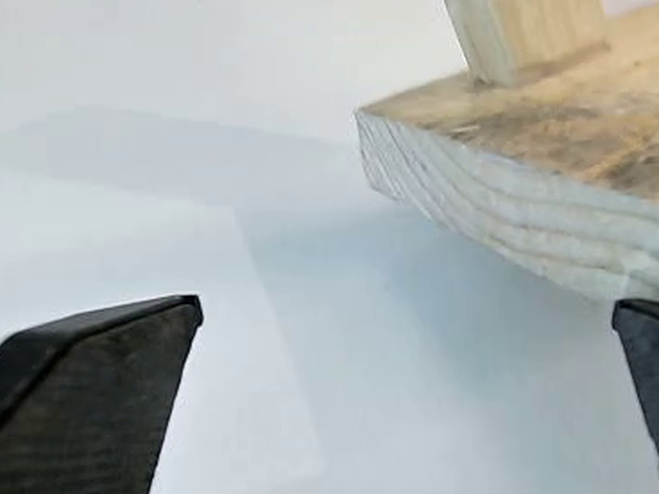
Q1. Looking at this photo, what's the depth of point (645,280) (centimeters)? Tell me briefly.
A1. Around 8.5 cm.

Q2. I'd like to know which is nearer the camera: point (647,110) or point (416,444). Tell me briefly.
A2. It's point (647,110).

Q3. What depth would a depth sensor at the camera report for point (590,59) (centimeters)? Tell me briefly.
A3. Estimated at 14.4 cm.

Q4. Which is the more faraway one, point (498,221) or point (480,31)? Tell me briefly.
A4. It's point (480,31).

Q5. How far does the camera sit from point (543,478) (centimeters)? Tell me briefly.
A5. Point (543,478) sits about 12.4 cm away.

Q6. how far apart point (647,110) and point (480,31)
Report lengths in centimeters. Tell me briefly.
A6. The distance is about 4.9 cm.

